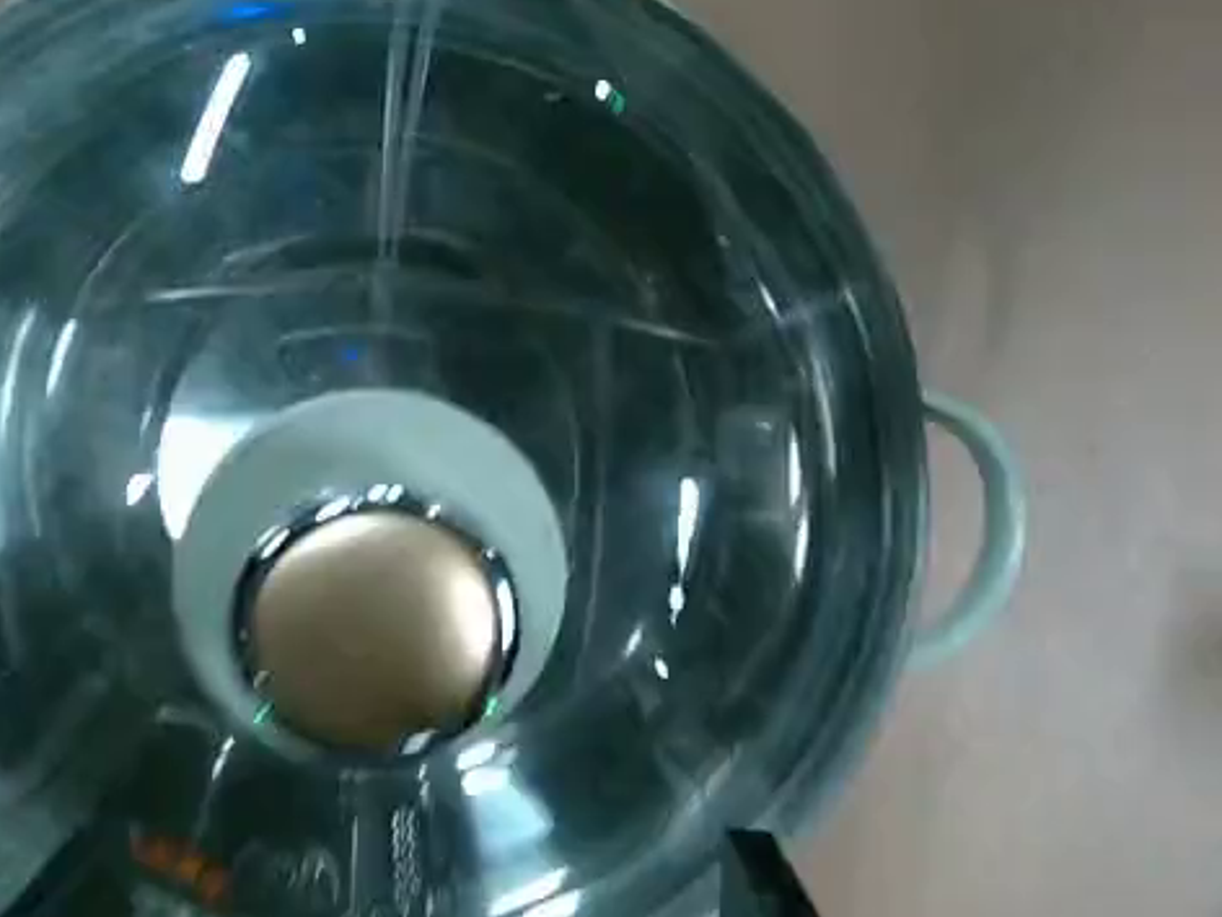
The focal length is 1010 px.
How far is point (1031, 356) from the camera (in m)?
0.358
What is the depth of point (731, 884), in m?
0.129
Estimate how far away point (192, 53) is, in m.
0.198
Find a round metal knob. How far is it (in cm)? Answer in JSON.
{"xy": [374, 633], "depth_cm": 14.7}
